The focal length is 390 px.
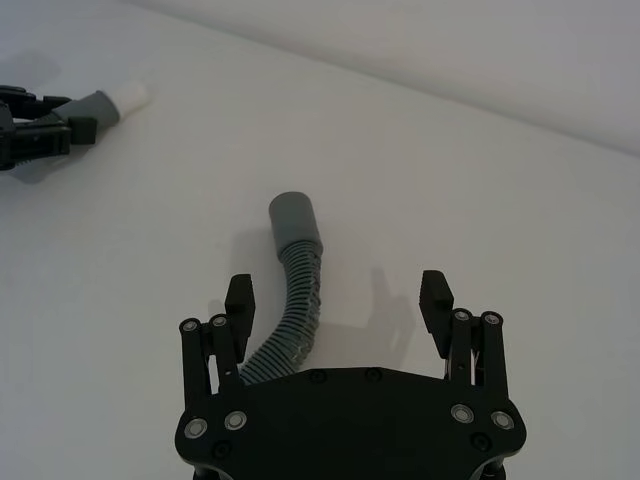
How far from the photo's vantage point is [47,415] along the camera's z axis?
0.199 metres

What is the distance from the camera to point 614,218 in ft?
0.939

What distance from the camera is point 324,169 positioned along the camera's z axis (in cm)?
29.4

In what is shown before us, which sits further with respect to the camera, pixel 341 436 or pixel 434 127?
pixel 434 127

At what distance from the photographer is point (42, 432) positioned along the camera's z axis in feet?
0.640

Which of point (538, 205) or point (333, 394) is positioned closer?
point (333, 394)

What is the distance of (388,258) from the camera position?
256mm

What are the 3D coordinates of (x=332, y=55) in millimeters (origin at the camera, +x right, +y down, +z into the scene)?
(10, -179, 380)

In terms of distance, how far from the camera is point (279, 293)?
0.239 m

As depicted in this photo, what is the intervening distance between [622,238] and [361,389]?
267 mm

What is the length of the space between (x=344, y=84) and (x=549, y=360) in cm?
26.8

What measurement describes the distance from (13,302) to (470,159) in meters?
0.325

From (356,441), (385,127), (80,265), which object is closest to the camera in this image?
(356,441)

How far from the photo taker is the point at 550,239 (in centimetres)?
27.4

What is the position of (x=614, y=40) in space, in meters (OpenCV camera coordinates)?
(0.215, -0.147, 0.287)

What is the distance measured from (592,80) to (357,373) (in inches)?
13.04

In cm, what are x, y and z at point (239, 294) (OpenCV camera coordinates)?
(-3.4, 2.3, 16.3)

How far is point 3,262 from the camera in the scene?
0.788 feet

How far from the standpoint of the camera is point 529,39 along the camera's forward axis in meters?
0.307

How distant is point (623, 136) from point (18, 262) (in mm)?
467

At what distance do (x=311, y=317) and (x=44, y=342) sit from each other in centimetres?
15.3

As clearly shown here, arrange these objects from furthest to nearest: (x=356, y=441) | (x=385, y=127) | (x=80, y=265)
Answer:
(x=385, y=127)
(x=80, y=265)
(x=356, y=441)

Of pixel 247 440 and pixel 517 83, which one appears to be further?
pixel 517 83
